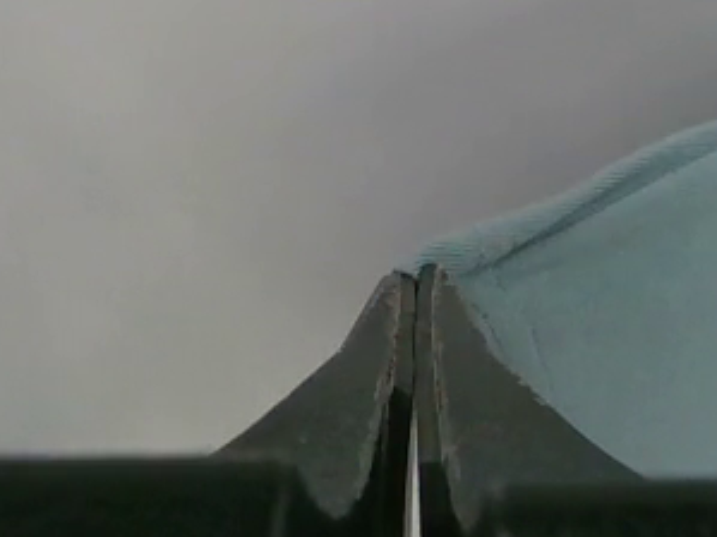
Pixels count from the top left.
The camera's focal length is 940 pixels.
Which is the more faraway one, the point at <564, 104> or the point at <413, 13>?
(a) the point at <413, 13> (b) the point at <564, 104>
b
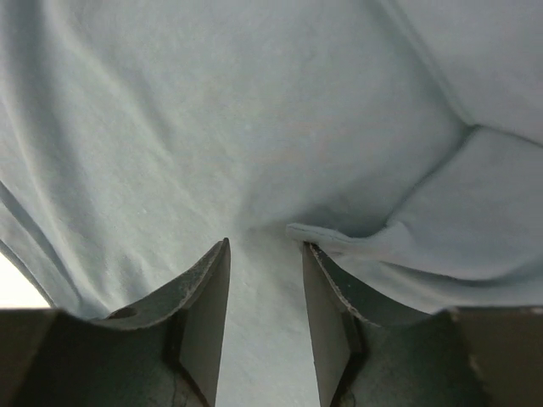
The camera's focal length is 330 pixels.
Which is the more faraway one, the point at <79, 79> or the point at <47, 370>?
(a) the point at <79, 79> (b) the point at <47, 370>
a
